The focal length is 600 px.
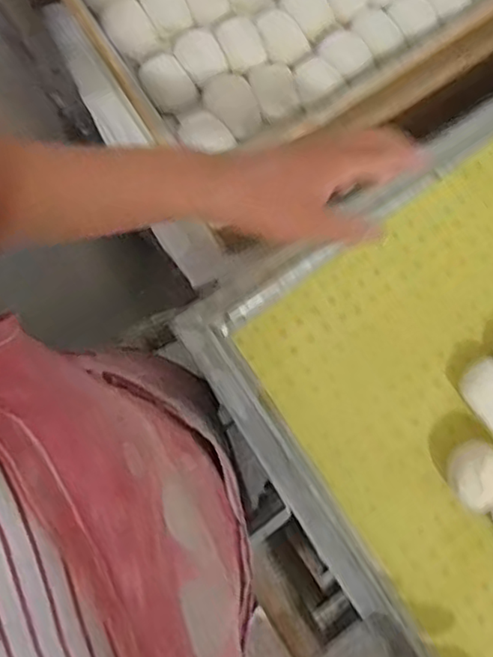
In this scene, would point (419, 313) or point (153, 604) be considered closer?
point (153, 604)

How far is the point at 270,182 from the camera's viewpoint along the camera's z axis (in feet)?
1.23

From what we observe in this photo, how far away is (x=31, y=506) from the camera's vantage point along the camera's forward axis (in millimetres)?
271

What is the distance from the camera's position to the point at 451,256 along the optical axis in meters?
0.61

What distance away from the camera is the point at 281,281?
0.62 meters

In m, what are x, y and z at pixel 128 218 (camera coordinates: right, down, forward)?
(-0.071, -0.072, 0.386)

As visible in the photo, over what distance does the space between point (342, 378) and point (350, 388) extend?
0.01m

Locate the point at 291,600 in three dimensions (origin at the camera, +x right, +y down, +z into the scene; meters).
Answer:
(0.047, 0.233, 0.591)

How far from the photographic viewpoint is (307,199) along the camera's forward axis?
0.38 m

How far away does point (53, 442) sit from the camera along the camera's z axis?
0.29 meters

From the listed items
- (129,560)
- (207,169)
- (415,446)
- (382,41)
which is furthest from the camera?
(382,41)

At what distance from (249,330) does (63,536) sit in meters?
0.37

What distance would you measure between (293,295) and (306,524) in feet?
0.69

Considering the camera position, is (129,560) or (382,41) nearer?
(129,560)

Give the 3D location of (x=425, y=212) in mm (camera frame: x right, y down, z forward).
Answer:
(192, -125, 610)

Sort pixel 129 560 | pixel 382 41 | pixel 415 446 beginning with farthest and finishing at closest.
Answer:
pixel 382 41
pixel 415 446
pixel 129 560

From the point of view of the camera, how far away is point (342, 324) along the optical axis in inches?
24.48

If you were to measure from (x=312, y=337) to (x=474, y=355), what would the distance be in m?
0.16

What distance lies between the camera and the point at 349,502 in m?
0.60

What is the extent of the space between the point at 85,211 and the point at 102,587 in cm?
20.2

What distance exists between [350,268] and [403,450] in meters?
0.18

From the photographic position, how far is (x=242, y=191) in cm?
37.2
